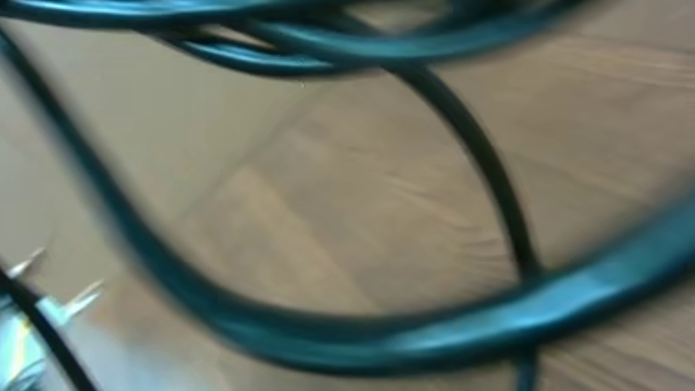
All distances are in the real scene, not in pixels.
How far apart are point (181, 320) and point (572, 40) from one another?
0.573 meters

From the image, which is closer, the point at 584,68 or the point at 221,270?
the point at 584,68

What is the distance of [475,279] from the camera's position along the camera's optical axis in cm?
51.1

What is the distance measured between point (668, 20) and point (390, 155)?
1.043ft

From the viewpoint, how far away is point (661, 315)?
1.302 feet

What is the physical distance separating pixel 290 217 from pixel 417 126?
0.197 m

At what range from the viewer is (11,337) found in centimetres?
316.0

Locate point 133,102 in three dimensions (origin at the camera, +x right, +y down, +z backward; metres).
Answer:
(-0.312, -0.134, -0.862)

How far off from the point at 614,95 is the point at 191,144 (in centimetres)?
59.9

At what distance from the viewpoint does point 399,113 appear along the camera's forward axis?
79.3 centimetres

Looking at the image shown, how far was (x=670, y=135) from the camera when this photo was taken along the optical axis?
0.510 m

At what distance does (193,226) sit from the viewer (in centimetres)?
90.0

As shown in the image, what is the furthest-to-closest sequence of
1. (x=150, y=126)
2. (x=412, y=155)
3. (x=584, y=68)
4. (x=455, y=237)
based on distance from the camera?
(x=150, y=126)
(x=412, y=155)
(x=584, y=68)
(x=455, y=237)

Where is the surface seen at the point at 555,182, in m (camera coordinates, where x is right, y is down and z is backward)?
(0.189, -0.011, -0.543)

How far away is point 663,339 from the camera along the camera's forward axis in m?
0.385

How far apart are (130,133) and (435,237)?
1.703ft

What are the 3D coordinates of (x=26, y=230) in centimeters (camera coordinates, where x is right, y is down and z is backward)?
(-47.1, 5.1, -84.8)

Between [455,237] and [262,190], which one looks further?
[262,190]

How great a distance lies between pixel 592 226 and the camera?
485 mm

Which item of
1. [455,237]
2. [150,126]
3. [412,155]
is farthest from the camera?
[150,126]

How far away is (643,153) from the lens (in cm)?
51.1

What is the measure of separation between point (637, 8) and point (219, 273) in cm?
55.3

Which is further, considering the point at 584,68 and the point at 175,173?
the point at 175,173
